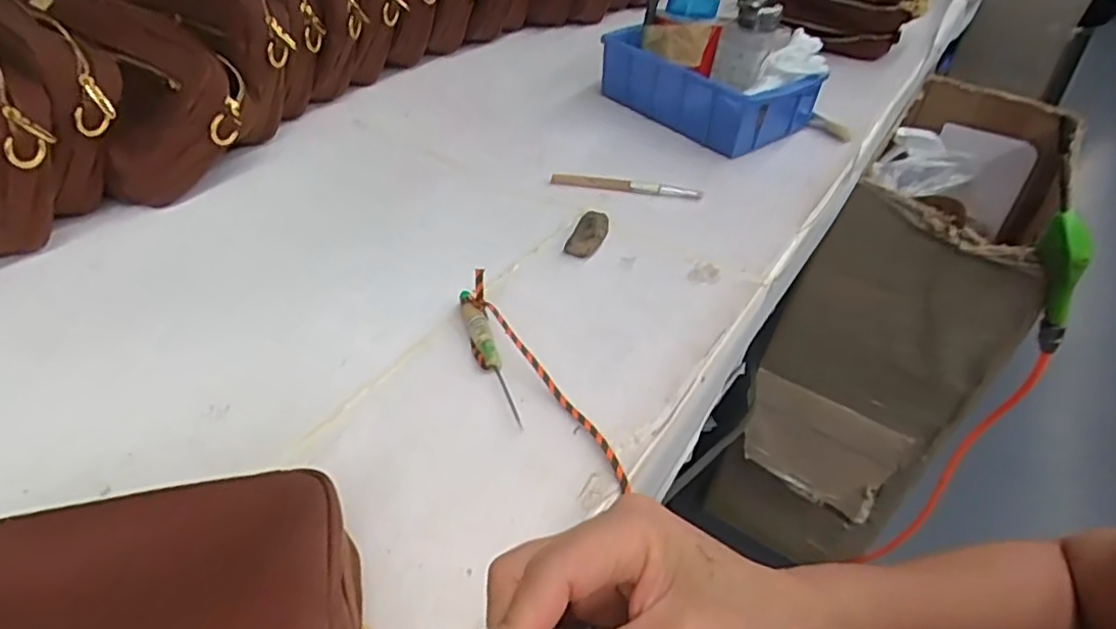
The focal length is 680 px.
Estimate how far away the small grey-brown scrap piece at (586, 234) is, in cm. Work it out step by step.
Opposite edges: (601, 212), (575, 257)
Actual size ≈ 4.1 cm
Size in pixels = √((601 − 575)² + (257 − 212)²) = 52 px
Distance = focal length × actual size ÷ size in pixels = 680 × 4.1 ÷ 52 = 53.6 cm
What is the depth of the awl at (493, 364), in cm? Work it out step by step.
Opposite edges: (472, 293), (513, 415)
Actual size ≈ 7.8 cm
Size in pixels = √((513 − 472)² + (415 − 293)²) = 129 px
Distance = focal length × actual size ÷ size in pixels = 680 × 7.8 ÷ 129 = 41.1 cm
